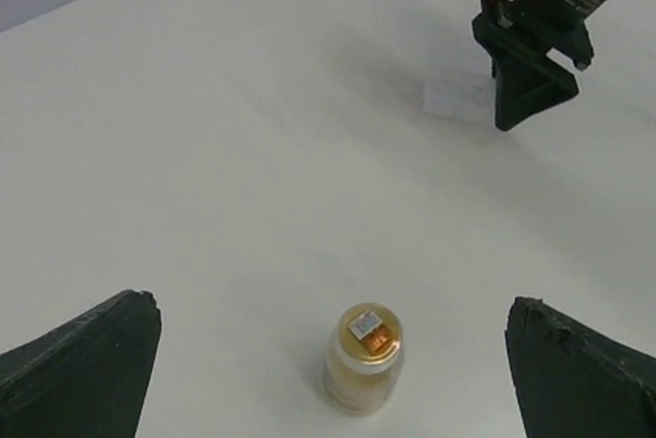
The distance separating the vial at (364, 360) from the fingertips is 8.0 in.
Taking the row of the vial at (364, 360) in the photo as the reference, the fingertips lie above it.
